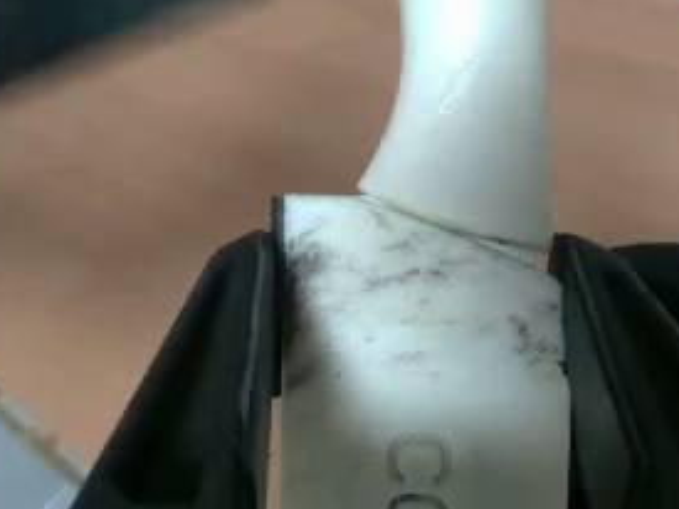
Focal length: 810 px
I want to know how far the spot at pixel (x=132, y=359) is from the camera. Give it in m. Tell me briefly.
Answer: The camera sees the spot at pixel (x=132, y=359) at a depth of 0.576 metres.
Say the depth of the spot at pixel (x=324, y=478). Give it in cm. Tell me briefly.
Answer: Seen from the camera, the spot at pixel (x=324, y=478) lies at a depth of 12.2 centimetres.
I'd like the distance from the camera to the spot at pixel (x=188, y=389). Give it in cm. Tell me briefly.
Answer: The camera is separated from the spot at pixel (x=188, y=389) by 9.7 centimetres.
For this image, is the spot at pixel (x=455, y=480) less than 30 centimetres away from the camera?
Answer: yes
